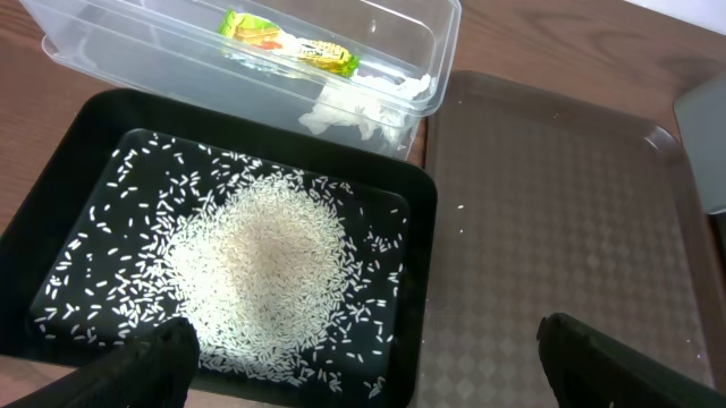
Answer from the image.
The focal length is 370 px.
1. Moving forward 40 centimeters along where it's aimed, does the hand stay short of the black tray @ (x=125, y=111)?
no
2. How far vertically does the black tray sit from the gripper's forward line, in the gripper's own frame?
up by 1.2 centimeters
3. what's the side-to-side gap from the fingers to the black tray
left by 18.8 centimeters
